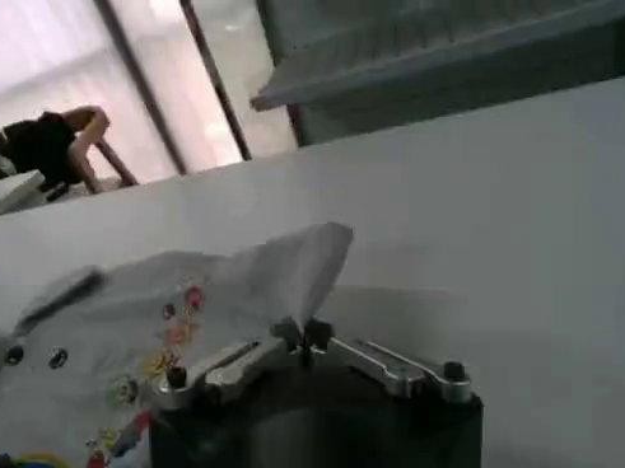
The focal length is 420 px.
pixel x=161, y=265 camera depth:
317 mm
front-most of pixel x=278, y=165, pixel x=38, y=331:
pixel x=38, y=331
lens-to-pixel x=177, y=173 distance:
1987 mm
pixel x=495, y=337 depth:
219 mm
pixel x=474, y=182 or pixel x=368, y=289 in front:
pixel x=368, y=289
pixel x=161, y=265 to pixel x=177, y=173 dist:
1779 mm
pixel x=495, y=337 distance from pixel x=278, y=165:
329 mm
